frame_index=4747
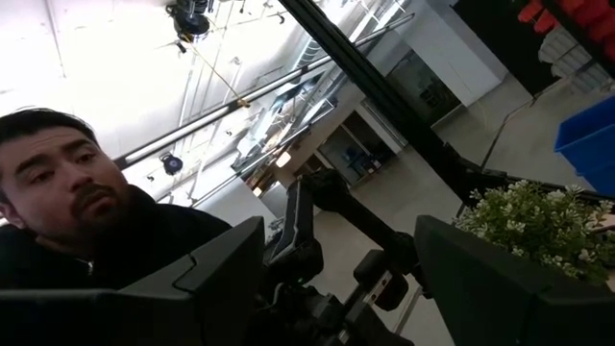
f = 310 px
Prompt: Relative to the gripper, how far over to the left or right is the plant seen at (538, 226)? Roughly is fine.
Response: 27 centimetres right

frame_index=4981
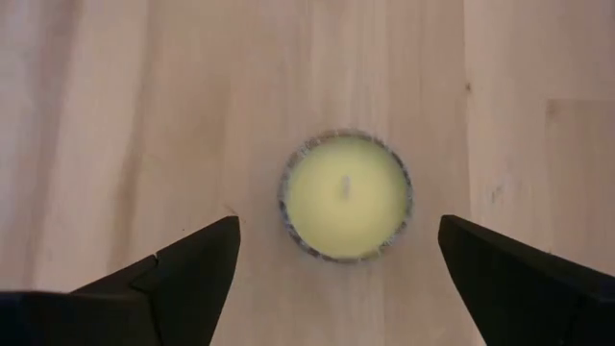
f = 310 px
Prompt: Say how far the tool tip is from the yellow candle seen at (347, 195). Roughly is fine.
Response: roughly 4 centimetres

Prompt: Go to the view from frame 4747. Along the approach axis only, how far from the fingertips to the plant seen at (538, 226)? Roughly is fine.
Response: roughly 23 centimetres

